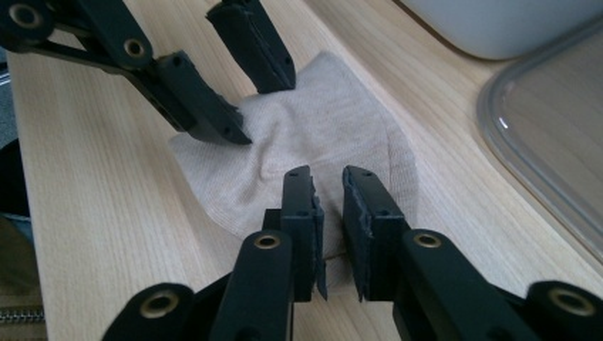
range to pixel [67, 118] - 164mm.
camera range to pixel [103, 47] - 84mm.
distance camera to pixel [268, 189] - 116mm.
